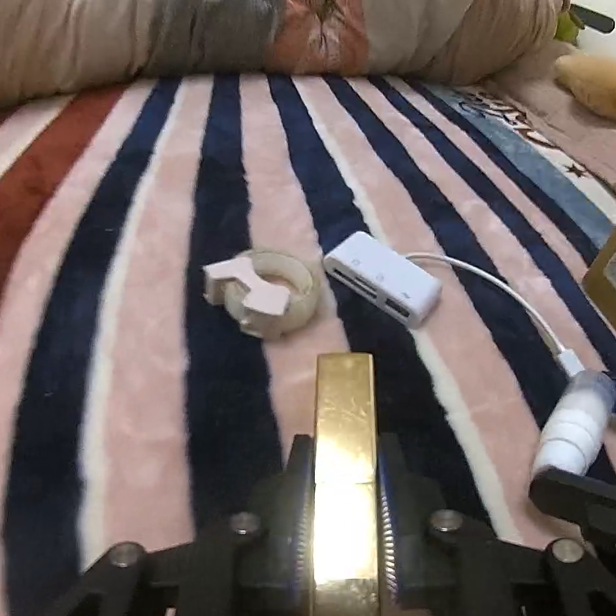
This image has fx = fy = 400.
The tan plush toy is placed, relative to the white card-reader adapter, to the right in this shot.
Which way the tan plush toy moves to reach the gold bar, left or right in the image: left.
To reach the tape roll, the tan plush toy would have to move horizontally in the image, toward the left.
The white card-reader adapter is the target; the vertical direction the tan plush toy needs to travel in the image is down.
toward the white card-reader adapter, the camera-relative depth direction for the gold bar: farther
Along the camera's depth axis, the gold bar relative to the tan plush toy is closer.
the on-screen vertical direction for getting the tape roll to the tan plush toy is up
